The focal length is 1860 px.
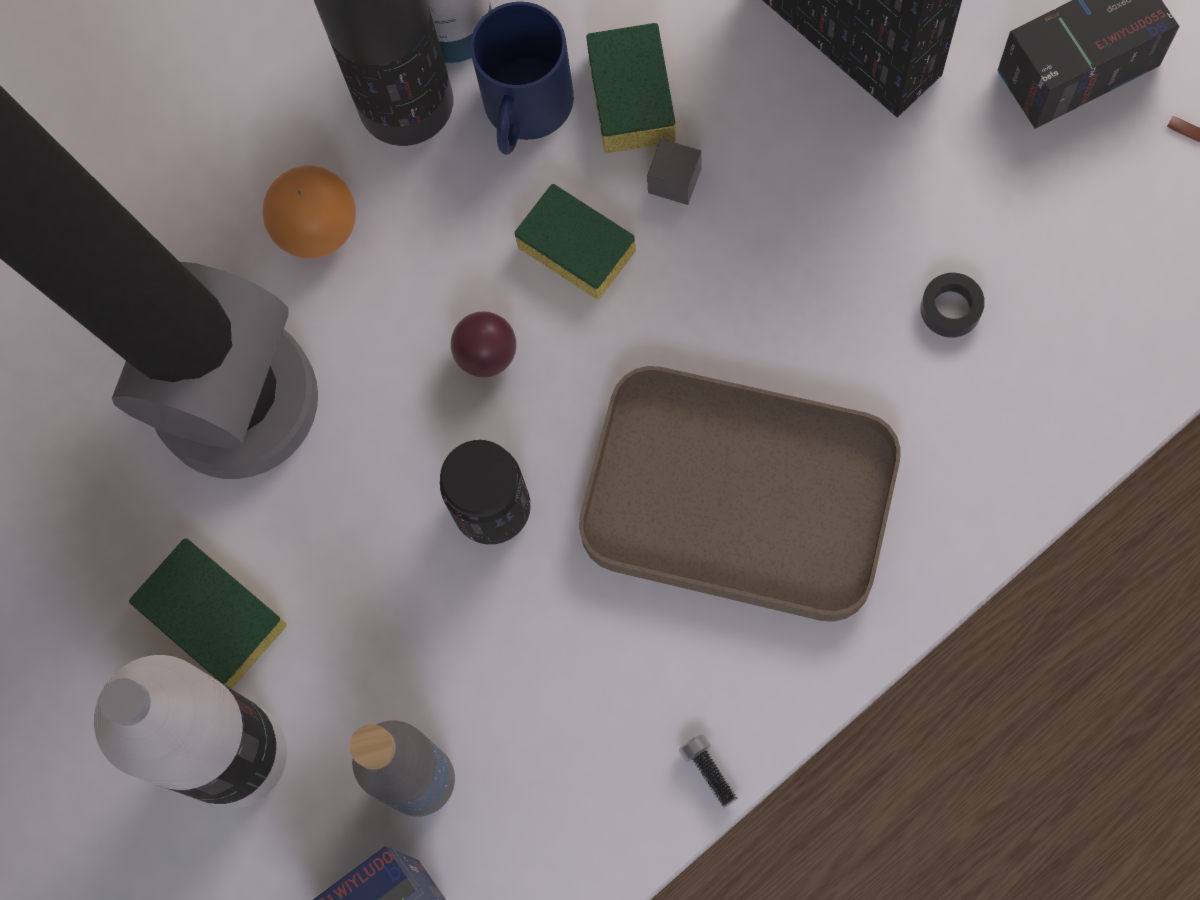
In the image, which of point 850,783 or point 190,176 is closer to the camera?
point 190,176

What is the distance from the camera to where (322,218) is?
1.595 metres

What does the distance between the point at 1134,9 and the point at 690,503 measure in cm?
57.3

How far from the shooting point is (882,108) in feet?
5.474

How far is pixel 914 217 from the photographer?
1.638m

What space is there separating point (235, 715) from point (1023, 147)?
0.842m

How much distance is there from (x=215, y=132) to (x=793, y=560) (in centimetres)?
65.5

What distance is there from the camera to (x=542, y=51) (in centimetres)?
167.8

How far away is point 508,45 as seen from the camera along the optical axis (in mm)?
1666

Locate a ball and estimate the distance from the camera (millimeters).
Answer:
(483,344), 1568 millimeters

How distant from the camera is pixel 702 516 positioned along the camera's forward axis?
1571mm

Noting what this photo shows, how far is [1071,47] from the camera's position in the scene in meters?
1.594

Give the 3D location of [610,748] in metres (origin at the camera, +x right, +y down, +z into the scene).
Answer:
(0.009, 0.245, 1.525)

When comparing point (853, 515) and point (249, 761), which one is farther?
point (853, 515)

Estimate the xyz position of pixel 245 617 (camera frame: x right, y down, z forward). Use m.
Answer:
(-0.293, 0.139, 1.538)

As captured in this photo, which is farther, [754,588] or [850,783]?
[850,783]

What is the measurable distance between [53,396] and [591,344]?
1.560 ft

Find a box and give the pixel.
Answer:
(1083,53)

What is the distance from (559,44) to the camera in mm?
1633
